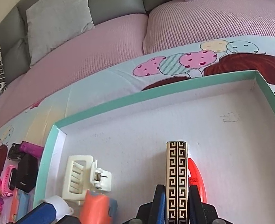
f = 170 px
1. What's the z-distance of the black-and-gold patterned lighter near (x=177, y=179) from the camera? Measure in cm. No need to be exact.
11 centimetres
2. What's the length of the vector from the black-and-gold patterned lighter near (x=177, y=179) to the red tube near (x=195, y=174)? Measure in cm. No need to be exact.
3 centimetres
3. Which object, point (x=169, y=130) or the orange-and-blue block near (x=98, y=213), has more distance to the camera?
Point (x=169, y=130)
